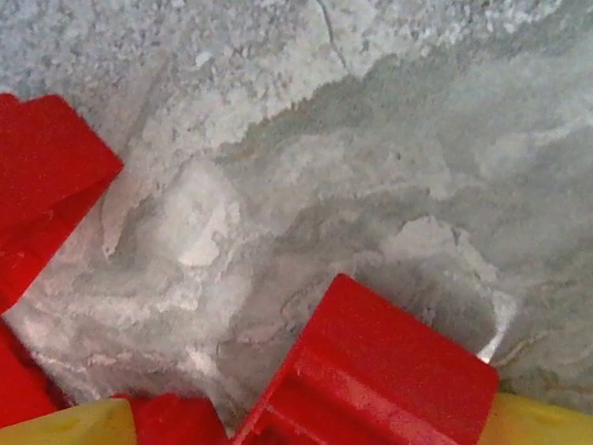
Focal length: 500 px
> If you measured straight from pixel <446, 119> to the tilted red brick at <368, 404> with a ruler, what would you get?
1.8 inches
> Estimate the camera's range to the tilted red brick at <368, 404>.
3.0 inches
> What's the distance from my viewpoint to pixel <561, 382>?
3.3 inches
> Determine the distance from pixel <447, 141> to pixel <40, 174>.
2.6 inches
